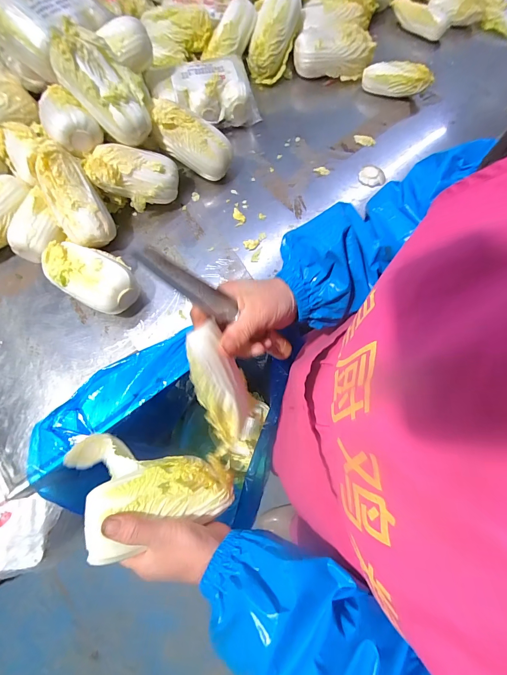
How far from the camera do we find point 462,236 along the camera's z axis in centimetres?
18.0

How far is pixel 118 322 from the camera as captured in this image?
0.496m

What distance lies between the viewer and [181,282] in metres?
0.525

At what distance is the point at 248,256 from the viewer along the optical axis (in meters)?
0.534

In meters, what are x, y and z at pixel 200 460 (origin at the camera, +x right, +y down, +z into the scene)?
(-0.060, 0.142, 0.362)

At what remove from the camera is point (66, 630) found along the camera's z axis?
98.4cm

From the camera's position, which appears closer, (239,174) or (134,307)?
(134,307)

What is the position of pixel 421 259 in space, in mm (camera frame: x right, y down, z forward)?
(107, -49, 200)

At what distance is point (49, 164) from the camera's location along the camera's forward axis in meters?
0.451

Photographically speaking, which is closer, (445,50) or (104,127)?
(104,127)

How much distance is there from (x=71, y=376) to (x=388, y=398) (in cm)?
46.1

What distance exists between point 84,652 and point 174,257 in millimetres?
1255

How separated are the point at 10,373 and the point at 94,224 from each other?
25.7cm

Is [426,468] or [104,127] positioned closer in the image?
[426,468]

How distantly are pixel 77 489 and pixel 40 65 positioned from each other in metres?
0.647

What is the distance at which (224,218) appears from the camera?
0.567m

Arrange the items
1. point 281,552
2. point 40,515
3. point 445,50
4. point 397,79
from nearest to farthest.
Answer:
point 281,552 < point 40,515 < point 397,79 < point 445,50

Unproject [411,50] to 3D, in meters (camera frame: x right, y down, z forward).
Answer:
(0.339, -0.618, 0.675)

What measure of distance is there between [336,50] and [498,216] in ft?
2.223

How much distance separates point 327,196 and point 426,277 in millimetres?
462

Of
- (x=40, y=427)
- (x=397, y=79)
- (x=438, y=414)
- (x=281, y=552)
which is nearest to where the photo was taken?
(x=438, y=414)

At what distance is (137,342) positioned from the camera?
1.604 feet

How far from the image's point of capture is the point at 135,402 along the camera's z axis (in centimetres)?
45.6
